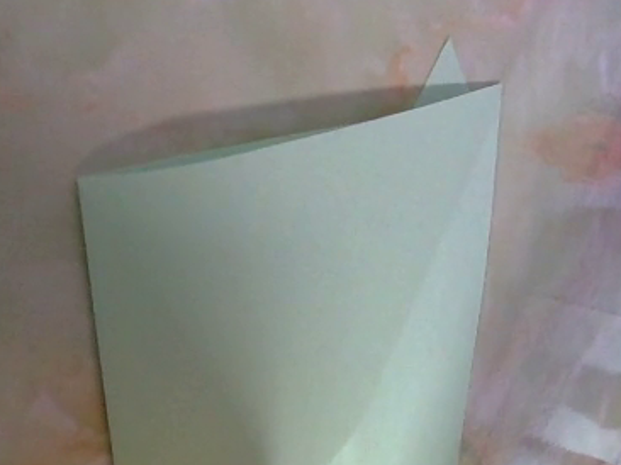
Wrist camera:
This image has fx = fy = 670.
The distance separating the point at (x=175, y=431) and the paper at (x=287, y=324) is roughly 2.2 cm.
The distance separating the point at (x=285, y=119) and the point at (x=525, y=268) is roughly 10.6 cm.
The distance separating the point at (x=233, y=150) and the point at (x=523, y=248) is roughly 10.8 cm.
The distance separating the point at (x=421, y=55) and the point at (x=70, y=375) is roughly 7.3 cm.
The paper at (x=287, y=324) is at a depth of 9.2 cm.
The depth at the point at (x=70, y=375) is 6.5 cm.
The distance from the camera to the point at (x=525, y=268) exceeds that to the point at (x=421, y=55) by 6.3 cm.
Seen from the camera, the point at (x=175, y=431) lies at a depth of 7.8 cm.
